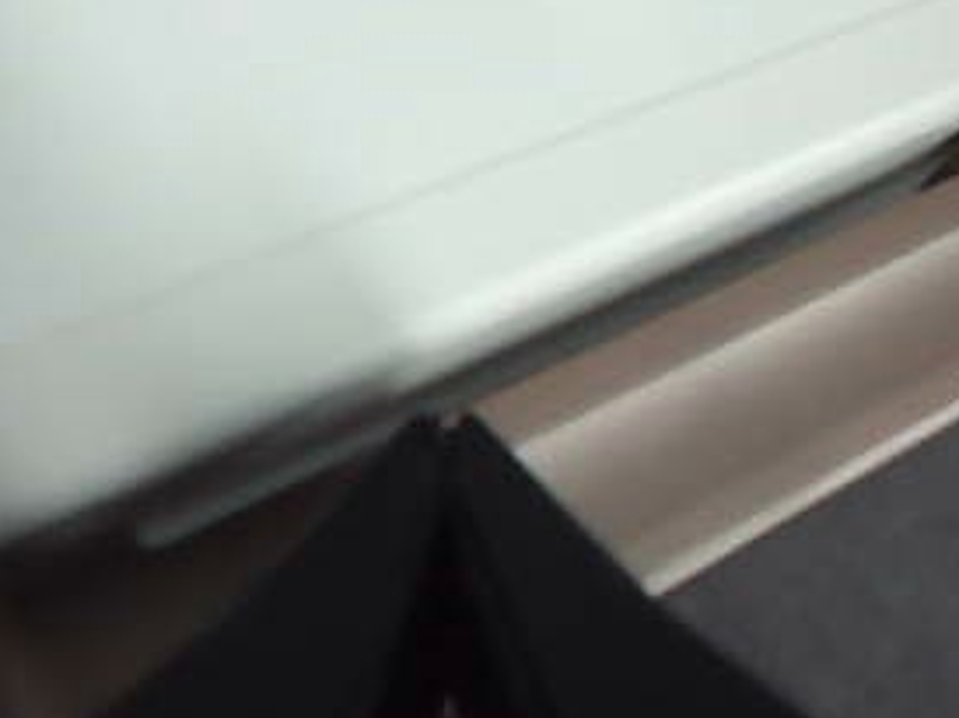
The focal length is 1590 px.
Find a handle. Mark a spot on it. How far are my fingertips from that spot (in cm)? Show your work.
Where the fingertips would meet: pixel (455, 531), depth ≈ 12.3 cm
Handle: pixel (838, 362), depth ≈ 16.6 cm
Ahead = object depth − fingertip depth = 16.6 − 12.3 = 4.3 cm
Right of the fingertips ≈ 4.0 cm
Down from the fingertips ≈ -0.7 cm
Straight-line distance = √(ahead² + right² + down²) = √(4.3² + 4.0² + (-0.7)²) = 5.9 cm
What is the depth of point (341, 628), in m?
0.094
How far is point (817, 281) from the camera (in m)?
0.171
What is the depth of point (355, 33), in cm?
15.3
